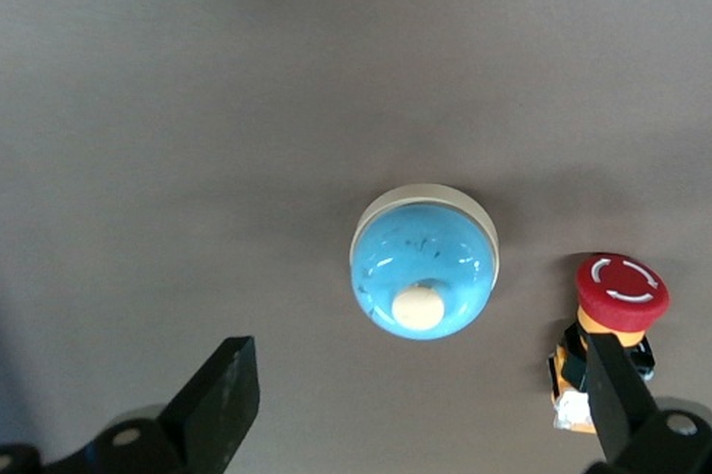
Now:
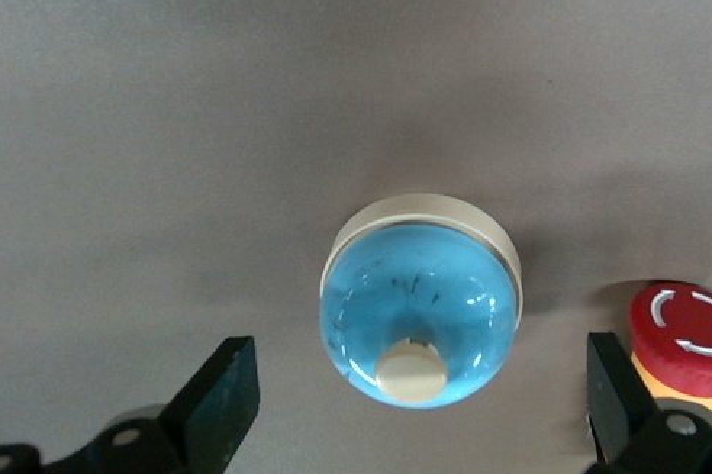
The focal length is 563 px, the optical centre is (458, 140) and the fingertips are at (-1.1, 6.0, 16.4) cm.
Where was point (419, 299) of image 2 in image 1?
[425, 256]
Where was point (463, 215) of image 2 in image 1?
[456, 199]
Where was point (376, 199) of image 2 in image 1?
[392, 185]
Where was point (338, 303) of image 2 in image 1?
[365, 259]
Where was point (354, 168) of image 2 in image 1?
[370, 158]
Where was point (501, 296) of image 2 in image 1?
[483, 259]
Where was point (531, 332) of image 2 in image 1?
[504, 289]
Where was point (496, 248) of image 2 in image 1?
[480, 224]
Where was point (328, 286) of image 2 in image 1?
[358, 246]
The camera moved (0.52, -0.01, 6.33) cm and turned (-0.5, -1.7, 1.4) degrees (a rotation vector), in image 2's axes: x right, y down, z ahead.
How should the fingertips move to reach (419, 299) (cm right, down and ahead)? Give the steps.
In image 1: (425, 256)
Lens distortion: small
Corrected for the turn = (425, 256) rotated by (0.5, 1.7, -1.4) degrees = (445, 251)
Parallax in y = 251 - 299 = -48 px
Pixels from centre = 251 - 140 = 111 px
Depth = (focal length * move down - pixels from centre * move ahead) / parallax = (563 * (-0.01) - 111 * 6.33) / (-48) = (-5.63 - 702.63) / (-48) = -708.26 / (-48) = 14.8 cm
Right of the camera = (x - centre x) * depth / focal length = (419 - 458) * 14.8 / 563 = -1.0 cm
Down from the camera = (y - centre y) * depth / focal length = (299 - 140) * 14.8 / 563 = 4.2 cm
From the fingertips = (right, down, depth) - fingertips = (-1.0, 4.2, 14.8) - (-1.1, 6.0, 16.4) = (0.1, -1.8, -1.6) cm
Between the fingers? no
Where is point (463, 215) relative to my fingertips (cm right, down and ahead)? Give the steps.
In image 1: (456, 199)
Lens distortion: small
Corrected for the turn = (456, 199) rotated by (0.5, 1.7, -1.4) degrees = (474, 194)
Parallax in y = 194 - 215 = -21 px
Pixels from centre = 194 - 140 = 54 px
Depth = (focal length * move down - pixels from centre * move ahead) / parallax = (563 * (-0.01) - 54 * 6.33) / (-21) = (-5.63 - 341.82) / (-21) = -347.45 / (-21) = 16.5 cm
Right of the camera = (x - centre x) * depth / focal length = (463 - 458) * 16.5 / 563 = 0.1 cm
Down from the camera = (y - centre y) * depth / focal length = (215 - 140) * 16.5 / 563 = 2.2 cm
From the fingertips = (right, down, depth) - fingertips = (0.1, 2.2, 16.5) - (-1.1, 6.0, 16.4) = (1.2, -3.8, 0.1) cm
Between the fingers? no
